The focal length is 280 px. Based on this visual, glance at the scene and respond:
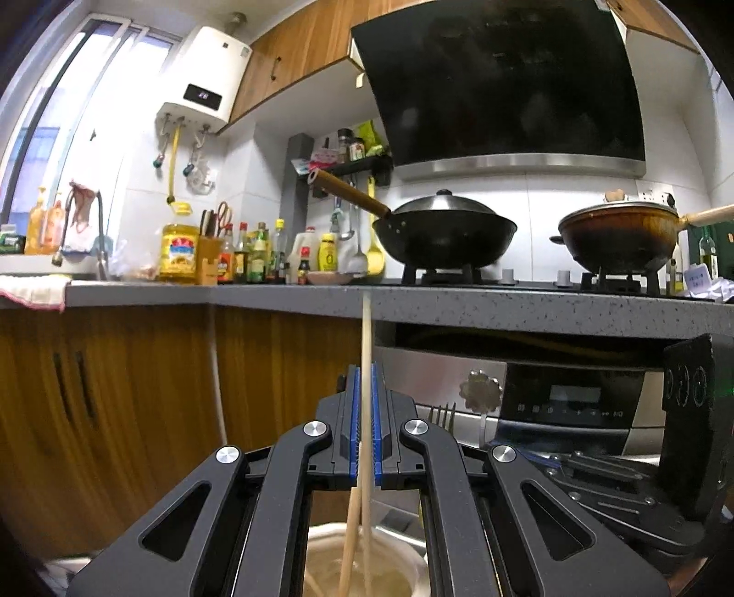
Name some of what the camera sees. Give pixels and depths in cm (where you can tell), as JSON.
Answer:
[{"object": "brown pot", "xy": [620, 239]}, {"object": "fork", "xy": [443, 413], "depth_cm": 34.9}, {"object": "grey speckled counter", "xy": [459, 308], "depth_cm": 30.9}, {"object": "black wok", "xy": [445, 234], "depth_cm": 53.7}, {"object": "pale wooden chopstick", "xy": [366, 335]}, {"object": "white holder", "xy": [321, 542]}]

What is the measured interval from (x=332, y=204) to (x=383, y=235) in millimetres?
619

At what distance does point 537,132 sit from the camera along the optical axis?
61.4 centimetres

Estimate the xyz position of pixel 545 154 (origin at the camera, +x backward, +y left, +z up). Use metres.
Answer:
(-0.645, -0.540, 0.451)

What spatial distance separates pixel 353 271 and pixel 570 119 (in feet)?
3.079

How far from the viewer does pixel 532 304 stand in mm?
265

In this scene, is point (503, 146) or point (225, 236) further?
point (225, 236)

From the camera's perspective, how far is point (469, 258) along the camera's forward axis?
571 mm

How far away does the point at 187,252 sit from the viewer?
89.1 centimetres

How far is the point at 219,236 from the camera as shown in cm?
99.6

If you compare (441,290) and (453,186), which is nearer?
(441,290)

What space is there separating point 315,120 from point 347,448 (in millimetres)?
1286

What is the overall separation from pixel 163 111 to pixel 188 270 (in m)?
0.729

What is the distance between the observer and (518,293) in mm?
273

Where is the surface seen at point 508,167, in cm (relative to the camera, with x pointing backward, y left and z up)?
(-75.0, -45.2, 43.7)

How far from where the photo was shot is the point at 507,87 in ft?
1.884

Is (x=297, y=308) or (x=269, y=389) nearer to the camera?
(x=297, y=308)

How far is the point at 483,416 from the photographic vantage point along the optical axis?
12.58 inches
